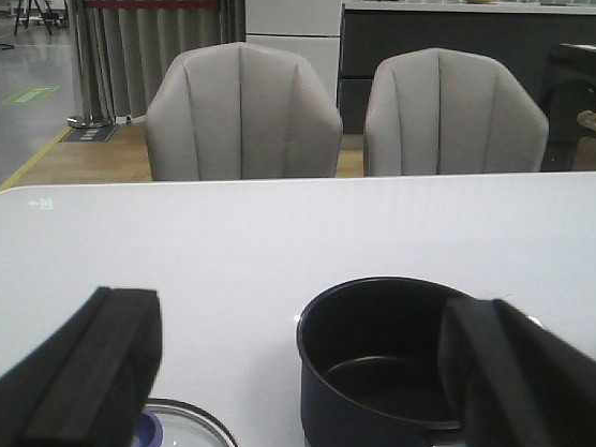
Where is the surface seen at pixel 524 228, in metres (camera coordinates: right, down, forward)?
(0.335, 0.008, 0.778)

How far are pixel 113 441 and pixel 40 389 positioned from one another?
0.015 meters

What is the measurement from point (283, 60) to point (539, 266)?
877 millimetres

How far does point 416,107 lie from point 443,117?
86 mm

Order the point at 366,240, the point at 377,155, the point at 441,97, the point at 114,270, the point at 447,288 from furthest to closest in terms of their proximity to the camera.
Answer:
the point at 441,97 → the point at 377,155 → the point at 366,240 → the point at 114,270 → the point at 447,288

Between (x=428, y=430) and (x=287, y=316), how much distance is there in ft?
0.849

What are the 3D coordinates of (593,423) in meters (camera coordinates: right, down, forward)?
(0.040, 0.027, 0.072)

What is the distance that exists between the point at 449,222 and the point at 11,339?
0.585 m

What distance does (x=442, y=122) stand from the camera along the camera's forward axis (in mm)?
1393

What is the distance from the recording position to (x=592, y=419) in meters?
0.072

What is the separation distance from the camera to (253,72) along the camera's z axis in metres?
1.330

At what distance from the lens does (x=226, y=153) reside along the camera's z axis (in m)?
1.353

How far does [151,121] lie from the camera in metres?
1.207

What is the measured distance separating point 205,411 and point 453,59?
3.993 feet

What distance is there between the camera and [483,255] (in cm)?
70.2

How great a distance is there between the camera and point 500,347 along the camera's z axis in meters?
0.092

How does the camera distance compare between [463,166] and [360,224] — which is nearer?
[360,224]

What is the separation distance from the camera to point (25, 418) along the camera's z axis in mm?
71

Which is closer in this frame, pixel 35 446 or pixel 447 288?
pixel 35 446

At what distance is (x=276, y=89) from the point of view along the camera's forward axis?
132.4 cm

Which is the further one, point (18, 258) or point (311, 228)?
point (311, 228)

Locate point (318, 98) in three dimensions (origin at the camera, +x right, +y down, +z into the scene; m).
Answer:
(0.052, -0.311, 1.292)

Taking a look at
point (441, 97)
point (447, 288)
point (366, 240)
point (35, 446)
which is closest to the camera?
point (35, 446)
